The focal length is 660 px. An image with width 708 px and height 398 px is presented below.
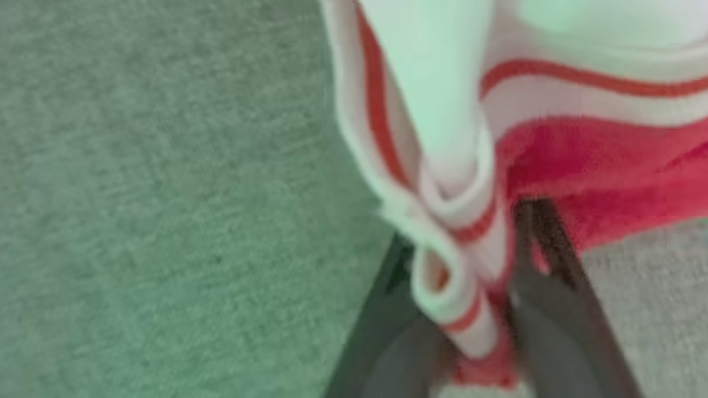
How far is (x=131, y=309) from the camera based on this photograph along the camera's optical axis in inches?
4.73

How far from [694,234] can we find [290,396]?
0.250ft

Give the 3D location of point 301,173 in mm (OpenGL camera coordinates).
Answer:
(-8, 4, -109)

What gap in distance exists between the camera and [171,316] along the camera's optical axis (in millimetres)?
120

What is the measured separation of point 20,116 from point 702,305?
0.120 metres

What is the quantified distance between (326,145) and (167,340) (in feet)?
0.143

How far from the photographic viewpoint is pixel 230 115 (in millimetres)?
107

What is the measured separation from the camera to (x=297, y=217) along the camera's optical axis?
11.2 centimetres

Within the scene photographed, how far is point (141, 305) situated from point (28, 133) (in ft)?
0.108

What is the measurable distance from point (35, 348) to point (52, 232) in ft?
0.068

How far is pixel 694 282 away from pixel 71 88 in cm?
11.0

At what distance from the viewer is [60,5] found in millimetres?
103

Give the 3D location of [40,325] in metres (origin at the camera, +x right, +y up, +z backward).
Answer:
(-0.050, -0.020, -0.122)

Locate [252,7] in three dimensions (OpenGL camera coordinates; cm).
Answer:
(-1.6, 2.9, -10.0)

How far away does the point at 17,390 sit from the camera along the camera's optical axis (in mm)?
126

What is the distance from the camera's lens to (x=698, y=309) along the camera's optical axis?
0.384 ft

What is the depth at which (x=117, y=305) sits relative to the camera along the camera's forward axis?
12.0cm

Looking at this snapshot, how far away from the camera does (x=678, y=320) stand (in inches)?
4.65
